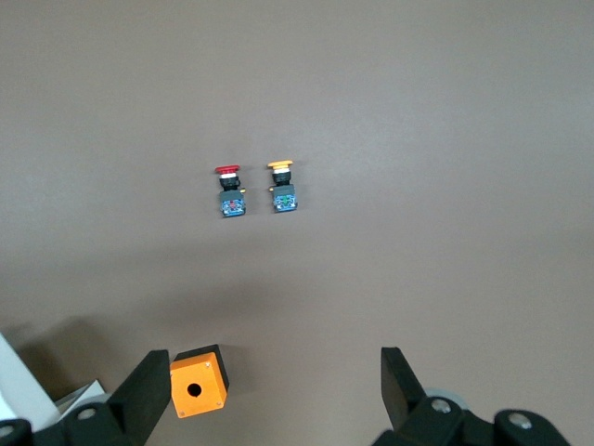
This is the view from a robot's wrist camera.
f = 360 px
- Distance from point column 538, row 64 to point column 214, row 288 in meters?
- 0.638 metres
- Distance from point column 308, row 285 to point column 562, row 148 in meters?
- 0.477 metres
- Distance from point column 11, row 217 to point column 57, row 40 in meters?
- 0.287 metres
